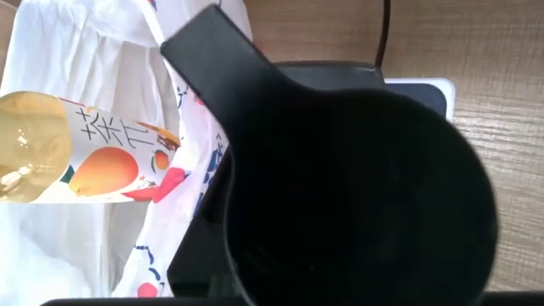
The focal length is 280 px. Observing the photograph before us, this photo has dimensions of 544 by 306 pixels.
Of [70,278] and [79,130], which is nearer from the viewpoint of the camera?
[79,130]

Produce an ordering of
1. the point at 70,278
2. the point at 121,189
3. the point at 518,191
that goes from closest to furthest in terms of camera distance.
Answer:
1. the point at 518,191
2. the point at 121,189
3. the point at 70,278

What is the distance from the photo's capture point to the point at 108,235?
27.7 centimetres

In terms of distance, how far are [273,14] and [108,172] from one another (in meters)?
0.190

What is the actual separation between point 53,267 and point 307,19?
31.2 cm

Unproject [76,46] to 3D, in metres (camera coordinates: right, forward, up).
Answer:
(-0.179, 0.254, 0.098)

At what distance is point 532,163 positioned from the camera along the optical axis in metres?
0.152

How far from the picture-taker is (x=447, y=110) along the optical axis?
0.173 m

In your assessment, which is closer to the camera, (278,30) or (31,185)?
(31,185)

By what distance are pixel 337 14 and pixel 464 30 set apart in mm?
90

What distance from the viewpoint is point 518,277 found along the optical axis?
145mm

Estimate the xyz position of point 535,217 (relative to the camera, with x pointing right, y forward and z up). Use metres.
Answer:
(0.142, 0.147, -0.035)

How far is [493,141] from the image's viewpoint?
161 millimetres

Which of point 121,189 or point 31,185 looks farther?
point 121,189

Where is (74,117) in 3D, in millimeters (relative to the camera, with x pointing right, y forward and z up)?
(-120, 168, 21)

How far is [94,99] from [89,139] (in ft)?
0.404

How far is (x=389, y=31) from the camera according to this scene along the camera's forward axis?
0.659 feet

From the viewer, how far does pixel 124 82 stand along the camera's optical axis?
0.932ft

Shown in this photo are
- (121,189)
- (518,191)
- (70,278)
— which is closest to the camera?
(518,191)

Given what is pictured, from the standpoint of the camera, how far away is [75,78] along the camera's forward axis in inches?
10.04

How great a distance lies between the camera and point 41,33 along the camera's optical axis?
0.776ft

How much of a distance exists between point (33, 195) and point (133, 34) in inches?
6.96

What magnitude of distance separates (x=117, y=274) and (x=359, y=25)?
1.008ft
